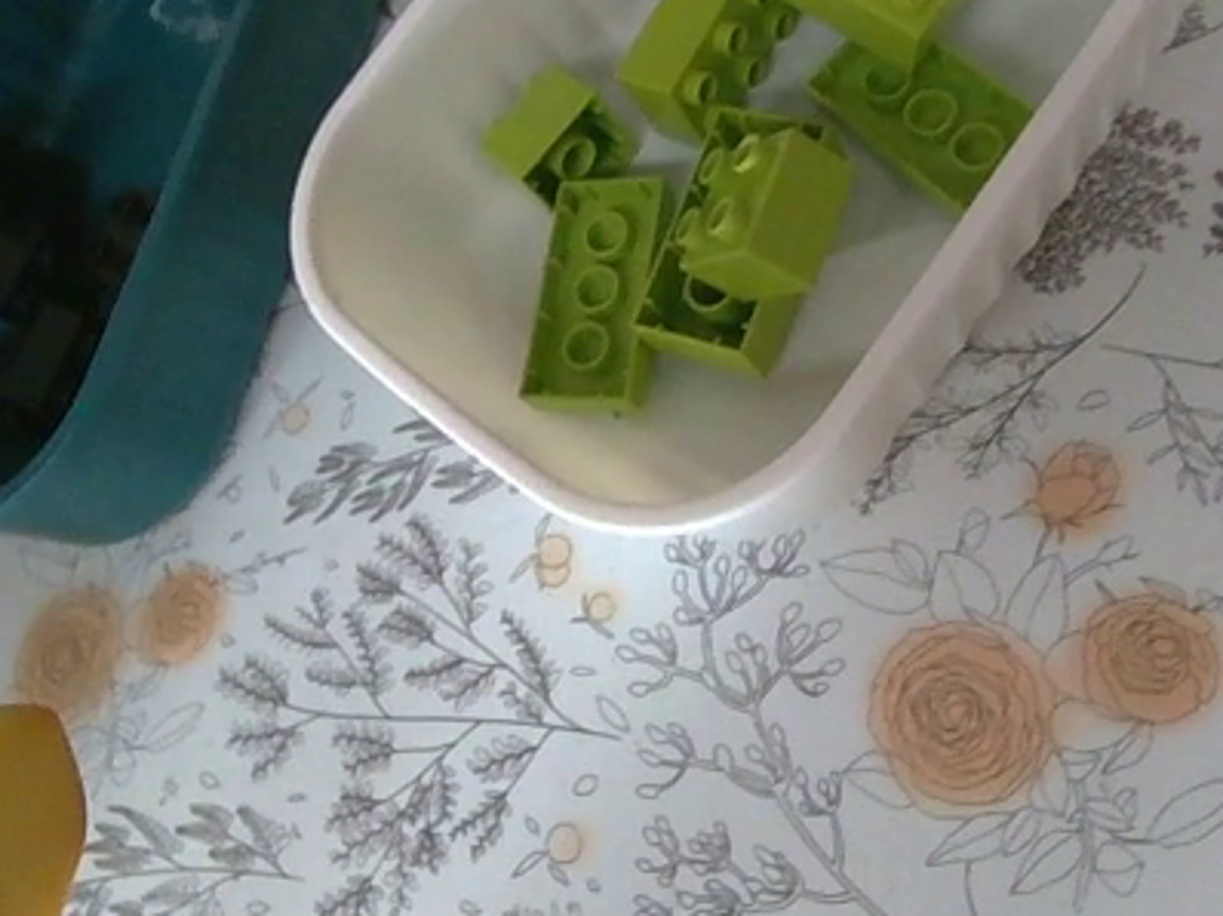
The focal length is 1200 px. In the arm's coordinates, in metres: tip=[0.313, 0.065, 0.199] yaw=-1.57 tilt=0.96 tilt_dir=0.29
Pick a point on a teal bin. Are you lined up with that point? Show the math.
Teal bin: at (7, 318)
Spot straight below the gripper: (1010, 846)
Error right in the image ≈ -0.284 m
Error up in the image ≈ 0.160 m
Image right, in the arm's axes = (cos(yaw), sin(yaw)) = (cos(-1.57), sin(-1.57)) = (0.001, -1.000)
Image up, in the arm's axes = (-sin(yaw), cos(yaw)) = (1.000, 0.001)
Move = error right · image right + error up · image up = -0.284 · (0.001, -1.000) + 0.160 · (1.000, 0.001) = (0.160, 0.284) m
Target = tip + move = (0.313, 0.065) + (0.160, 0.284) = (0.473, 0.349) m
Distance to move = √(0.160² + 0.284²) = 0.326 m
Lined up (within 0.02 m)? 0.326 ≥ 0.02, so no
